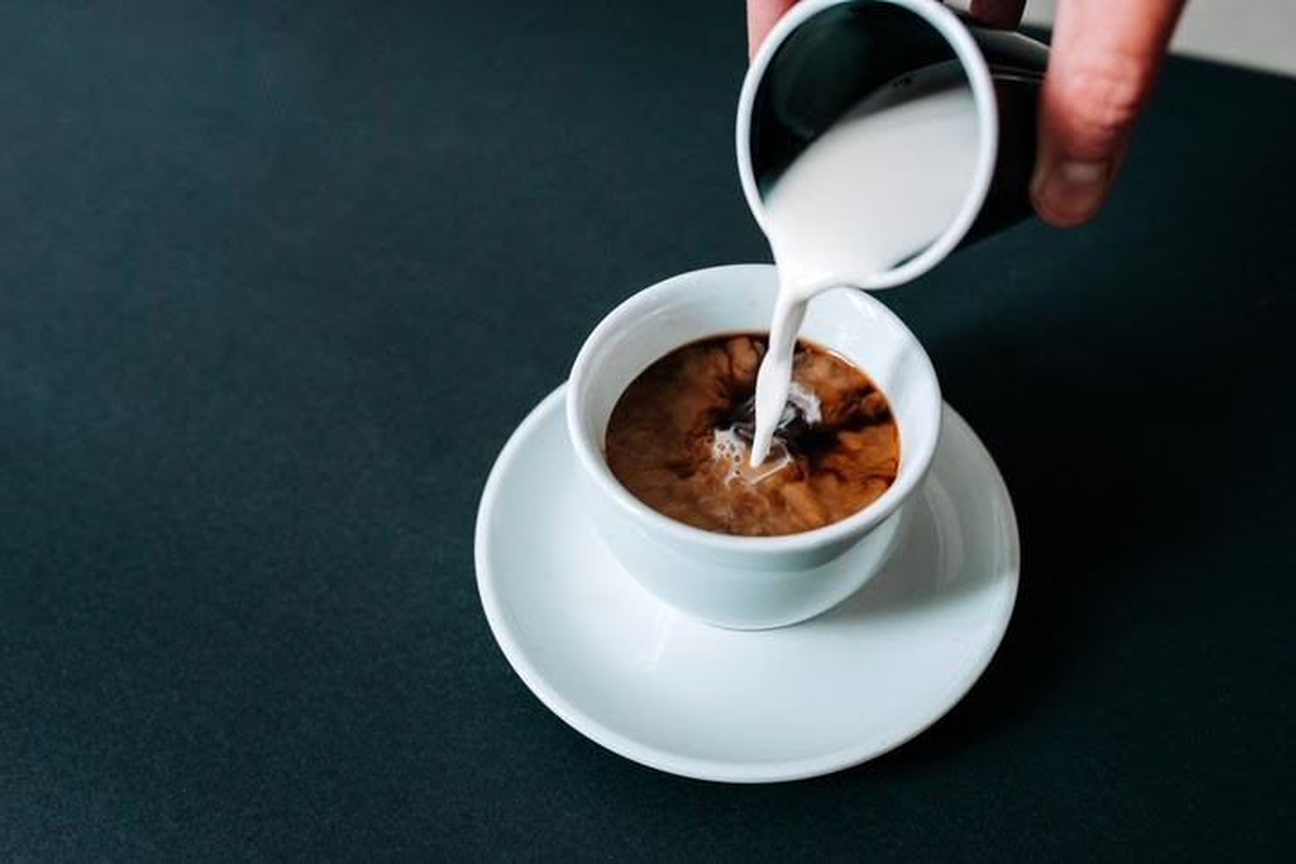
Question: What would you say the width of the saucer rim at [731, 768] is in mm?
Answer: 127 mm or so.

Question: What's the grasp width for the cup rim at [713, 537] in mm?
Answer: That'd be about 90 mm.

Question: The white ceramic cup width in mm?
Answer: 93 mm wide.

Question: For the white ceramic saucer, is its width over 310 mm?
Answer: No

